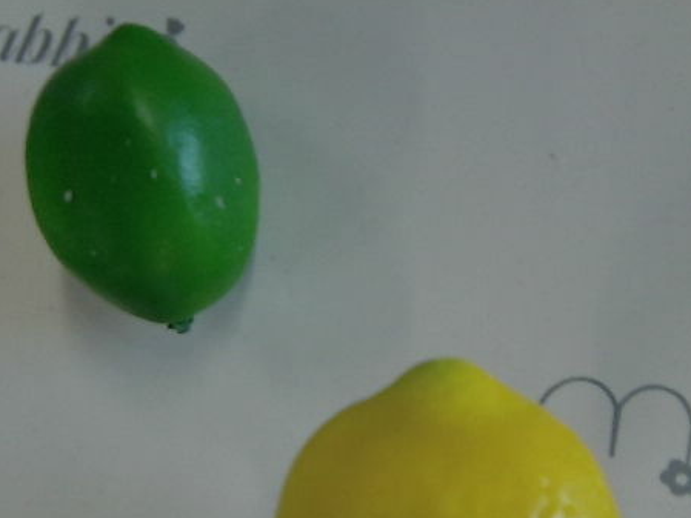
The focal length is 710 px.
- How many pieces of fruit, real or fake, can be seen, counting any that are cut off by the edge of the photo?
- Two fruits
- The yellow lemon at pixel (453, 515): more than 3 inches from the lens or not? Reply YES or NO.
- YES
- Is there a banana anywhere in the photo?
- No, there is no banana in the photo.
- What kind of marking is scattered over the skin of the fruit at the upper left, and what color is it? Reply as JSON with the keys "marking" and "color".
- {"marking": "small specks", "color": "white"}
